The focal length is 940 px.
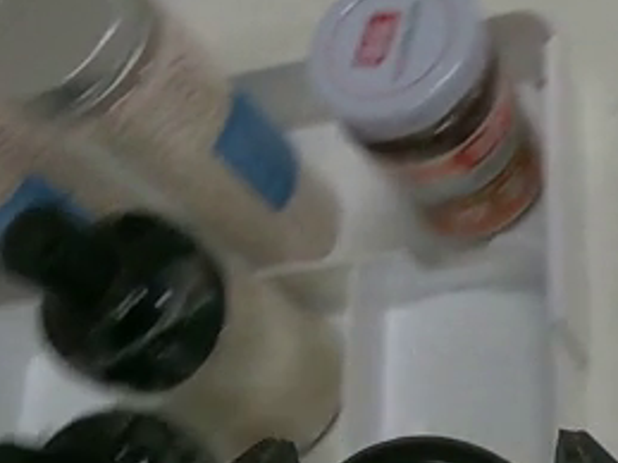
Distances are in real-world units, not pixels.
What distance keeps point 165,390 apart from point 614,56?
23.2cm

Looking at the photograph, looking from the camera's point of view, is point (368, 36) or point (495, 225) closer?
point (368, 36)

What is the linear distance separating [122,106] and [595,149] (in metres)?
0.185

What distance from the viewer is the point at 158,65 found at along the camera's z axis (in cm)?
31.5

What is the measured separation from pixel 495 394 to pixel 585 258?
0.064 metres

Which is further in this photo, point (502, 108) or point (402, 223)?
point (402, 223)

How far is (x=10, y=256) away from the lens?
27.8 cm

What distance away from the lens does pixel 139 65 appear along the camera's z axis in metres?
0.308

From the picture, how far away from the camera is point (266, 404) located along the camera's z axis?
0.331 meters

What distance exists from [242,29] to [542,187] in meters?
0.197

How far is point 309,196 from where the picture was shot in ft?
1.295

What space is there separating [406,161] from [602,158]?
0.316 feet

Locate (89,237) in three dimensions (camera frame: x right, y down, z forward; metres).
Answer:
(-0.062, 0.002, 0.285)

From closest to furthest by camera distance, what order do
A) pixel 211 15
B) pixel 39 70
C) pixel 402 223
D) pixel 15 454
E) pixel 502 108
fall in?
1. pixel 15 454
2. pixel 39 70
3. pixel 502 108
4. pixel 402 223
5. pixel 211 15

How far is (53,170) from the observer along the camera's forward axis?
39.6cm

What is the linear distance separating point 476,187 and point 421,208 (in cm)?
2.4

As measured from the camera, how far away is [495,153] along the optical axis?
337 mm

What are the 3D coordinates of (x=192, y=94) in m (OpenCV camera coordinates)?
(-0.038, -0.045, 0.329)

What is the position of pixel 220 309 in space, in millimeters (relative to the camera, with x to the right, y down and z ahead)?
(-27, 25, 303)

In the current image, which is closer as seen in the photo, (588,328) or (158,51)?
(158,51)

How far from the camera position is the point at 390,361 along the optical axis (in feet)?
1.216

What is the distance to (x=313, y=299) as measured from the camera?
15.13 inches

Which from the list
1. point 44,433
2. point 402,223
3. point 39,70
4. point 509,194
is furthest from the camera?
point 44,433
